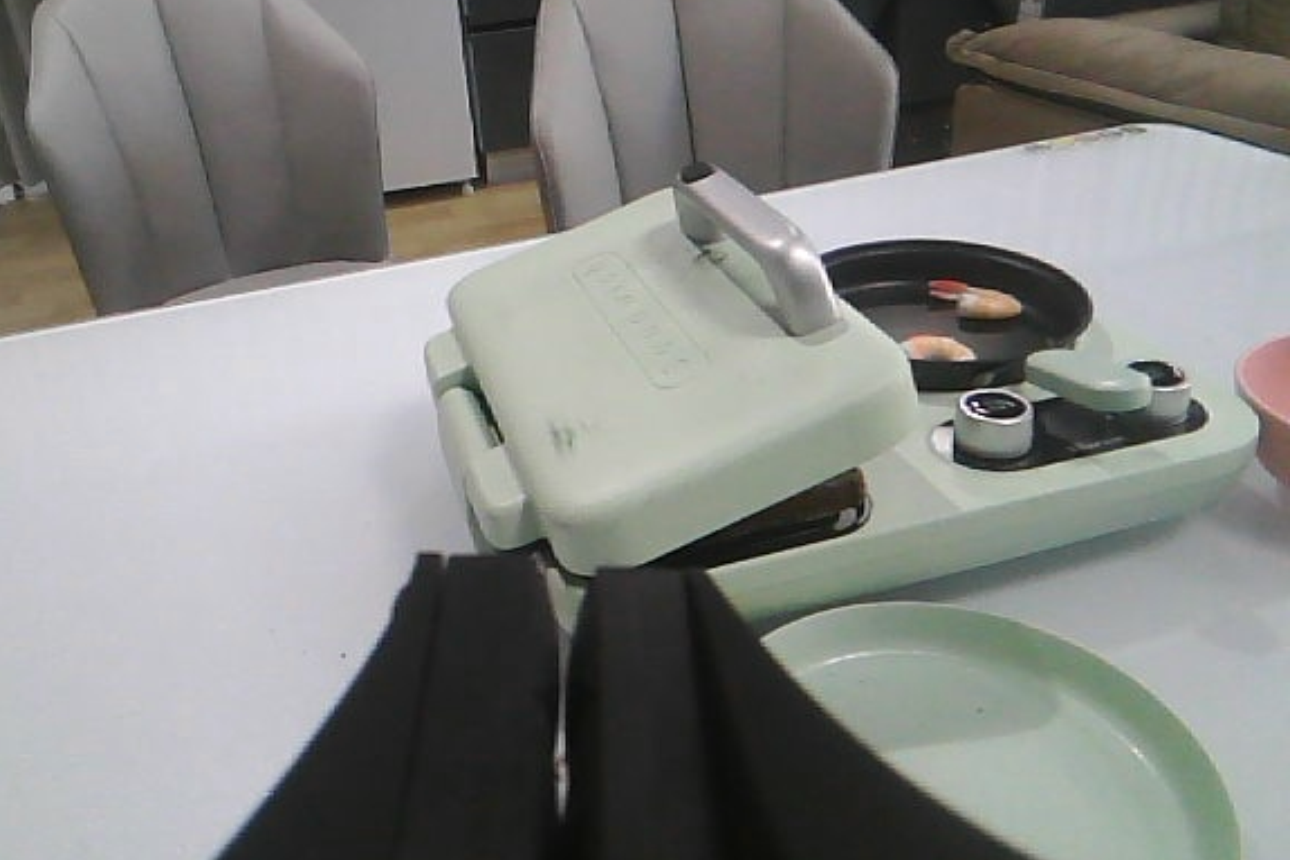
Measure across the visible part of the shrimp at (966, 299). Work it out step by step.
Actual size ≈ 5.2 cm
Edges: (929, 291), (1019, 312)
Apparent size = sqrt((1019 - 929)^2 + (312 - 291)^2) = 92 px
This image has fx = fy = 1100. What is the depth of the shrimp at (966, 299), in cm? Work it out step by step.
Depth = focal length * actual size / apparent size = 1100 * 5.2 / 92 = 62.2 cm
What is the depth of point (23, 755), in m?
0.468
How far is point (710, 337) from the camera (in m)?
0.493
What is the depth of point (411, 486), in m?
0.630
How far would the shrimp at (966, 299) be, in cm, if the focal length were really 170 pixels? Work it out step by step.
Depth = focal length * actual size / apparent size = 170 * 5.2 / 92 = 9.6 cm
